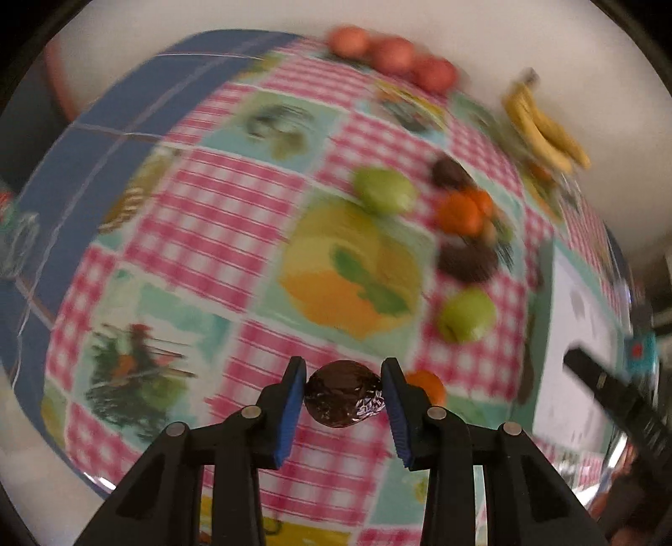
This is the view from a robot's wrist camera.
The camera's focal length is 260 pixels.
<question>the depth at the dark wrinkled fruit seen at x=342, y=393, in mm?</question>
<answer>106</answer>
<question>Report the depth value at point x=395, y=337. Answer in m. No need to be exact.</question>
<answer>0.18</answer>
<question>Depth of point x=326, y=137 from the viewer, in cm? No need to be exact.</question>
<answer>22</answer>
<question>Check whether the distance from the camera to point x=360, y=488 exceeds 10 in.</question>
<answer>no</answer>
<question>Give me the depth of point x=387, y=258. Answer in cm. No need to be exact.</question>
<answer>20</answer>
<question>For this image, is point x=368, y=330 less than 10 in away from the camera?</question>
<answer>yes</answer>
